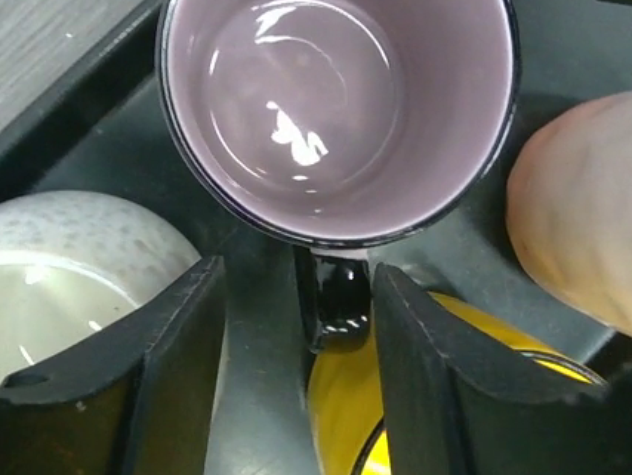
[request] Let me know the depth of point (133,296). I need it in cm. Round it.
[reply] 14 cm
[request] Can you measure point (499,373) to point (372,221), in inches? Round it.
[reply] 3 in
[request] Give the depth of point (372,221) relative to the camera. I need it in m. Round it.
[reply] 0.15 m
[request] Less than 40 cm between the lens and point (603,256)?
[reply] Yes
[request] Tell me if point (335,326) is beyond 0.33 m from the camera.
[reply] No
